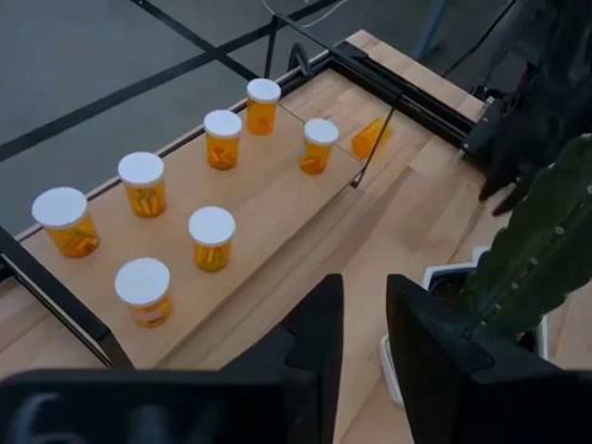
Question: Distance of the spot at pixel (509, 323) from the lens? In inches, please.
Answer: Close to 12.1 in.

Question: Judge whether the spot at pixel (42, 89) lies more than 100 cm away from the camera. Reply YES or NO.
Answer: YES

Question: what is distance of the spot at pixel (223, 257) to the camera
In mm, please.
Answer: 435 mm.

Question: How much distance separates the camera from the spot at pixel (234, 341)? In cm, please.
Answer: Estimated at 45.4 cm.

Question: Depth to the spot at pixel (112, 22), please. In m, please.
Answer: 2.195 m from the camera.

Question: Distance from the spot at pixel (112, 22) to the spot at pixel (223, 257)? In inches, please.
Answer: ~88.6 in

